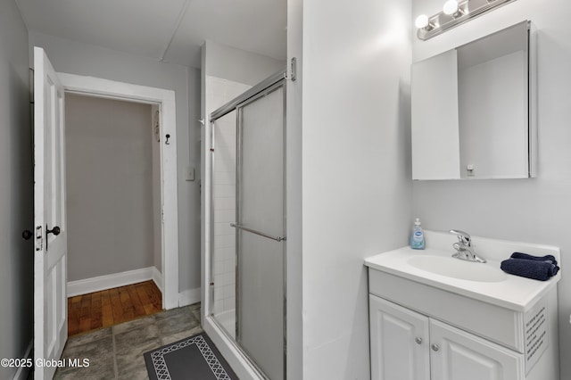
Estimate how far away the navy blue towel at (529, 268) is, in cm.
110.4
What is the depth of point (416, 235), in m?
1.601
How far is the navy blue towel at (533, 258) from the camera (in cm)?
118.5
